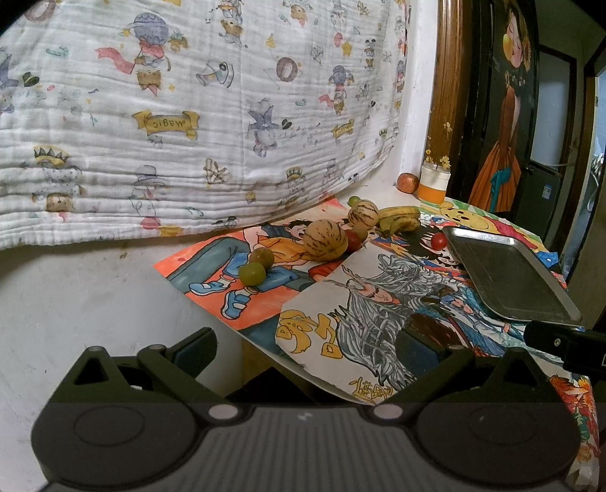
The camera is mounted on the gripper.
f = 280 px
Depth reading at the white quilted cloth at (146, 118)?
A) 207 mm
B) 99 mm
A)
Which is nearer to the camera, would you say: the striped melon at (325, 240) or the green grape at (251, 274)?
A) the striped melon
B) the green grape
B)
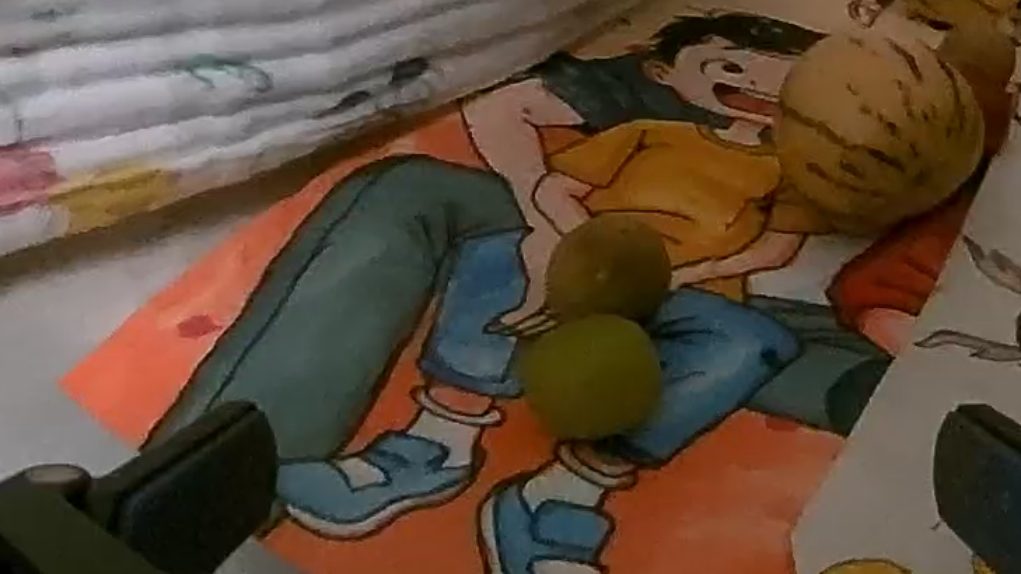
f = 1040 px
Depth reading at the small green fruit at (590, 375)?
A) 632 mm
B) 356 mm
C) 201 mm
C)
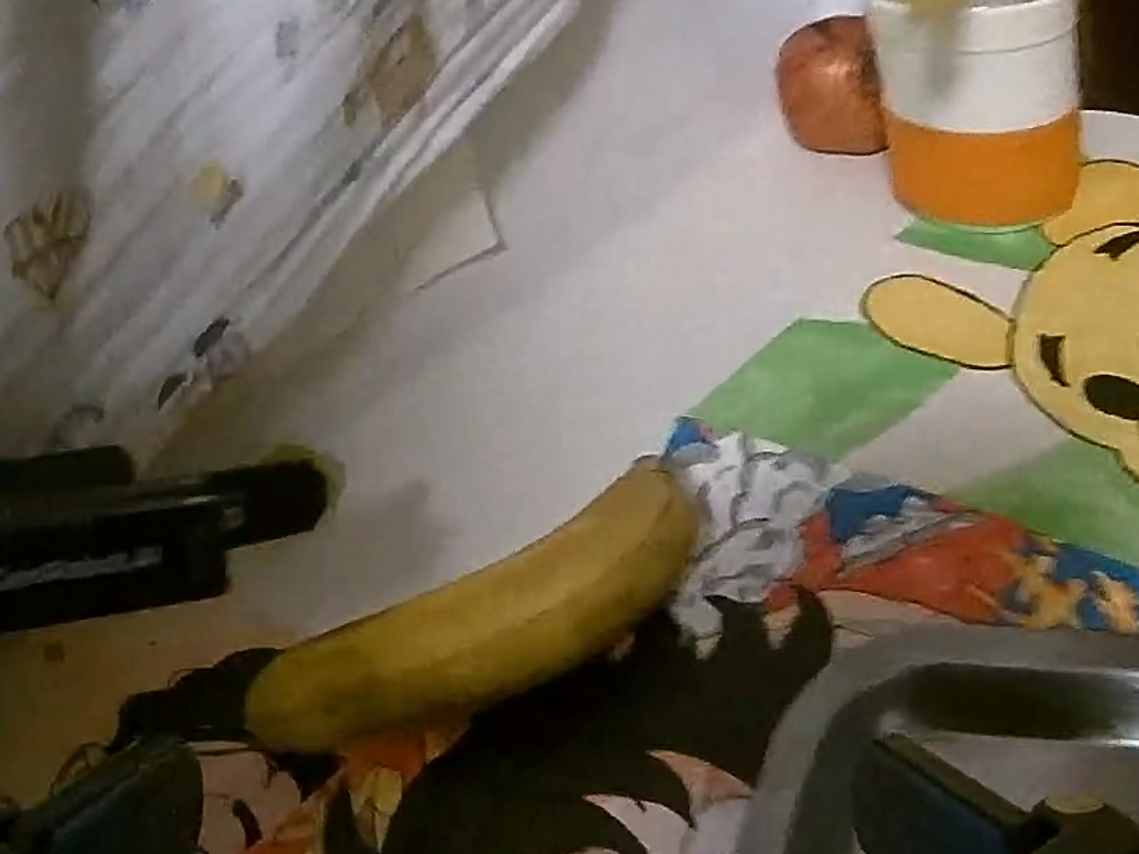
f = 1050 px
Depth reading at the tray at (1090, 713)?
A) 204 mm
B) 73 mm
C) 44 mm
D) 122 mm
A)
